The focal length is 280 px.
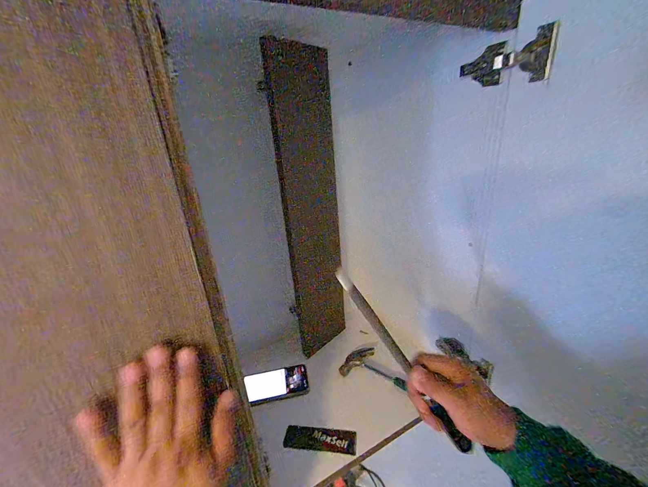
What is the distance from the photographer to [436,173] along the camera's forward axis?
0.55m

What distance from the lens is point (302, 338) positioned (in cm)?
62.6

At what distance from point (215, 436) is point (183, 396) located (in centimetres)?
5.6

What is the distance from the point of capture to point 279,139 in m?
0.55

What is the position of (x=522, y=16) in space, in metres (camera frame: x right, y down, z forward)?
(0.253, -0.290, 0.356)

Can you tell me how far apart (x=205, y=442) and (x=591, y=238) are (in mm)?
435

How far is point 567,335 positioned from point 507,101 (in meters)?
0.35

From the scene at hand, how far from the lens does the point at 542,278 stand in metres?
0.40

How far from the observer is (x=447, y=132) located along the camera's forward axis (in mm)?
510

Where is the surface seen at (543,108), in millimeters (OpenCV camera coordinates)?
(279, -171, 353)

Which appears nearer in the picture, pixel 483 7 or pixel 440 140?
pixel 483 7

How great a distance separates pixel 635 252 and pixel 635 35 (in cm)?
18.0

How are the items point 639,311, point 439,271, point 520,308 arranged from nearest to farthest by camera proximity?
1. point 639,311
2. point 520,308
3. point 439,271

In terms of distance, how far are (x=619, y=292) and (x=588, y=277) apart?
29 mm

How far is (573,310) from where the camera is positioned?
378 mm

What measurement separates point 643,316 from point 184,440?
487mm

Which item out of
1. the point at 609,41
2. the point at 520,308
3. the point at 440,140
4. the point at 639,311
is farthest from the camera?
the point at 440,140

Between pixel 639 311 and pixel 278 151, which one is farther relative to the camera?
pixel 278 151

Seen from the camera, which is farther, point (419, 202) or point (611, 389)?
point (419, 202)

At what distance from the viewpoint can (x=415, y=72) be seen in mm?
534

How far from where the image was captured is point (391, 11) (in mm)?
526

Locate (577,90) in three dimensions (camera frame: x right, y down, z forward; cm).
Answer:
(26.9, -16.2, 29.5)

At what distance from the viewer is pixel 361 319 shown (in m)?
0.76
